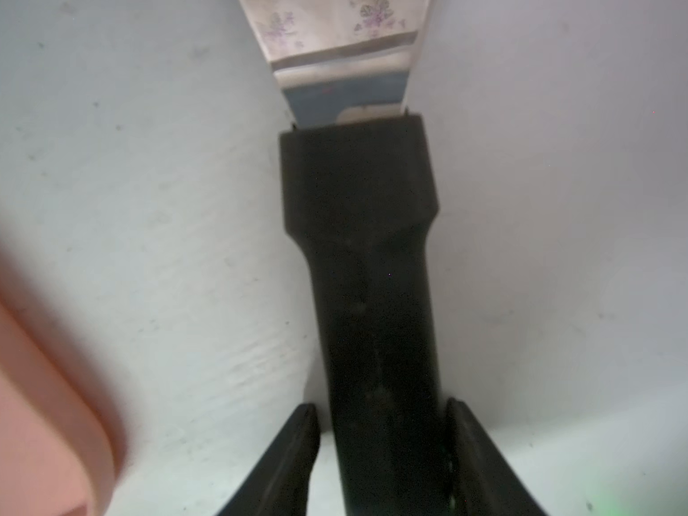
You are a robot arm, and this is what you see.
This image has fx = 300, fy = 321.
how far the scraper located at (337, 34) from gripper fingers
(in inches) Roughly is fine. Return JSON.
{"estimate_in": 4}

